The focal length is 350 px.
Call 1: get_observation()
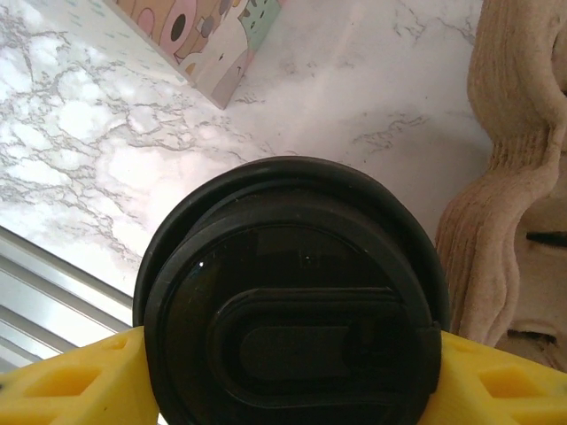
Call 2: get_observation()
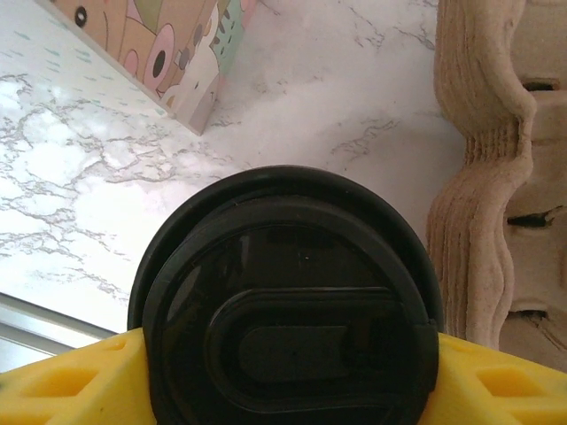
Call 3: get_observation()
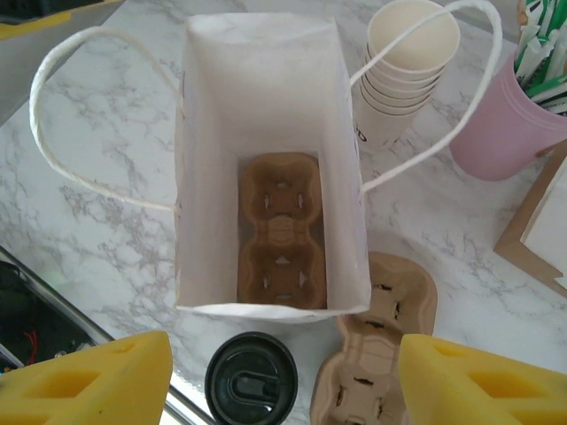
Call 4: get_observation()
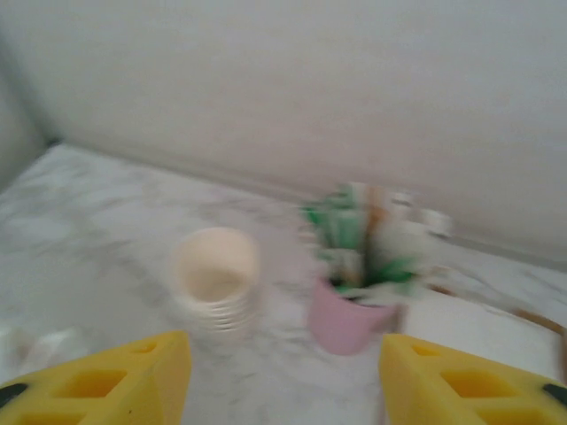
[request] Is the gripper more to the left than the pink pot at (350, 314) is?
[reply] yes
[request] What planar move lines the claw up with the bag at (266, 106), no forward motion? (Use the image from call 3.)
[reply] Move 2.0 cm to the left and 1.8 cm up.
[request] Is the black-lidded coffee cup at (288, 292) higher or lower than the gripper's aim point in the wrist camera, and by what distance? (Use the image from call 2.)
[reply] 2.2 cm up in the tool frame.
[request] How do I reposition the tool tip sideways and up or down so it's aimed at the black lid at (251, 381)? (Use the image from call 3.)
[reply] Move 3.1 cm to the left and 20.1 cm down to align with the black lid at (251, 381).
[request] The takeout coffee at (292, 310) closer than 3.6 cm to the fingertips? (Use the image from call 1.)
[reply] yes
